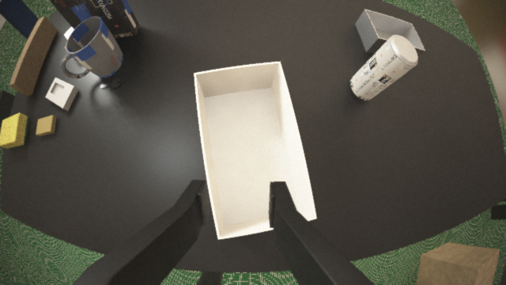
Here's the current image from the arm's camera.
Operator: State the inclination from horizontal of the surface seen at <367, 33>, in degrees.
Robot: 90°.
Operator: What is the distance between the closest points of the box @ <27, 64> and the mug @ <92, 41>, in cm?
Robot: 20 cm.
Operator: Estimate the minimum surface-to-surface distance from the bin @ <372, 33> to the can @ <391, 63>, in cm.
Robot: 7 cm.
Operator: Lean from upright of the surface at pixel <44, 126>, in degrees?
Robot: 90°.
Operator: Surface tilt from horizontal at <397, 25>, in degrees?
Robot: 90°.
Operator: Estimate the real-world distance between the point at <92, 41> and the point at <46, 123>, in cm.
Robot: 22 cm.
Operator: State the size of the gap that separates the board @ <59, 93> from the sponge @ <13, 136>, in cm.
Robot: 9 cm.
